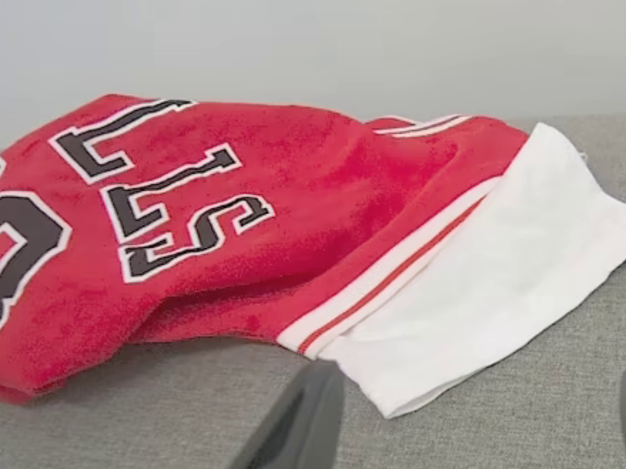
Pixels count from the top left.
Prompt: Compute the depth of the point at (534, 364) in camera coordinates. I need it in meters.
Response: 0.242

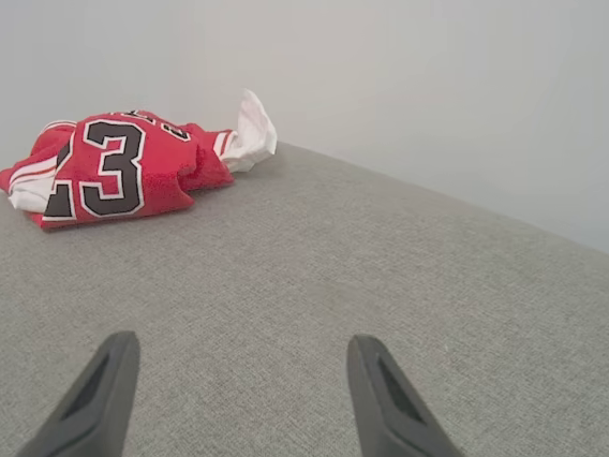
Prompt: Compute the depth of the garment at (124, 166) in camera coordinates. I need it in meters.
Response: 0.367

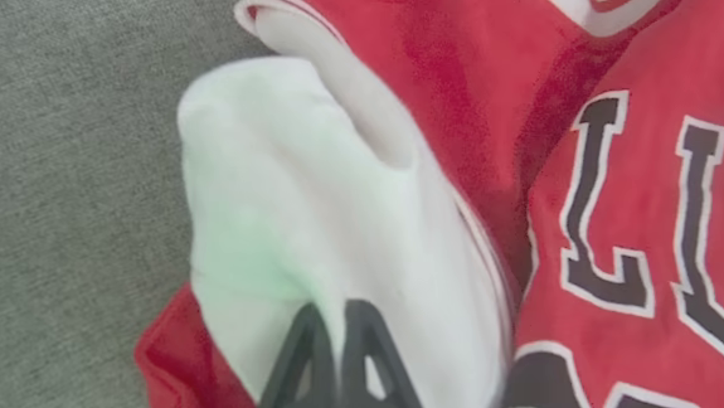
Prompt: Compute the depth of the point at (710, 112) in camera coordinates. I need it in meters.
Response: 0.186

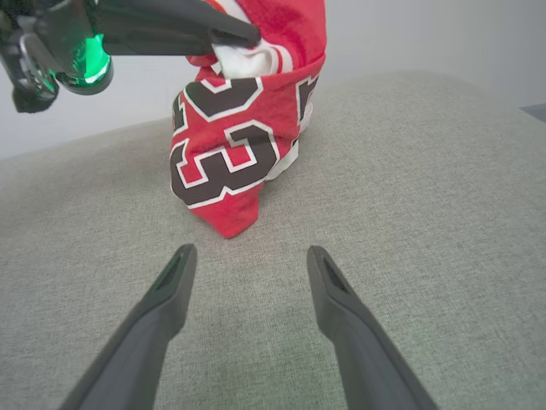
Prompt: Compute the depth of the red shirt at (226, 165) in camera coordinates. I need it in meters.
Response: 0.175

